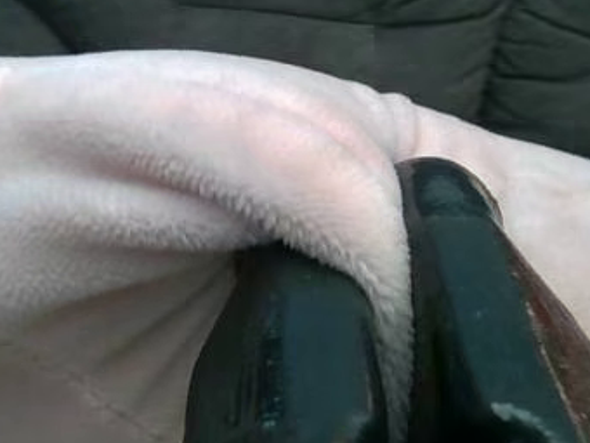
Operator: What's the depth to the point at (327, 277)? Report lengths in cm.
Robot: 6.5
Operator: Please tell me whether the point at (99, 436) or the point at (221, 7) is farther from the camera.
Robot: point at (221, 7)
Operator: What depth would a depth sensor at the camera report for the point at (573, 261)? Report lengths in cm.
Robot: 9.7
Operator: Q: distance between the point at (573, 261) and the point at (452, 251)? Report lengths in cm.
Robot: 3.7
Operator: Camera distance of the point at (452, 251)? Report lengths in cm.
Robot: 6.8
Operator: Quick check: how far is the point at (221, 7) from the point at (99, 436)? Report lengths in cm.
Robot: 74.6
